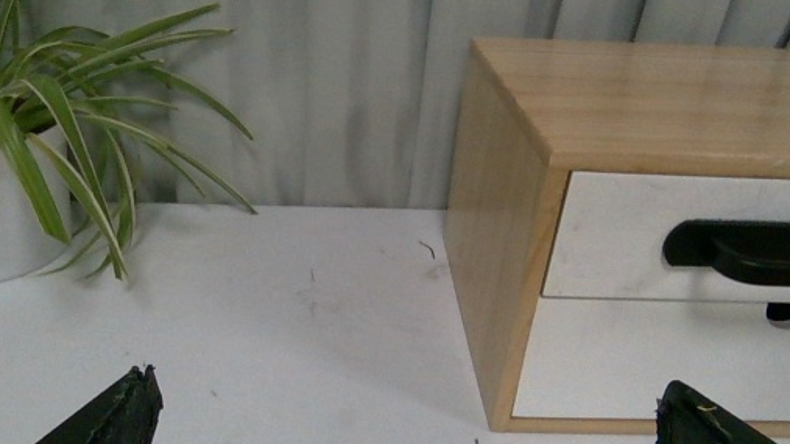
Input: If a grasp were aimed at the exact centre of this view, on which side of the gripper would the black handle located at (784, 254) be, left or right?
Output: Right
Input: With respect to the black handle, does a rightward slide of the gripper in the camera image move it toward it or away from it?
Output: Toward it
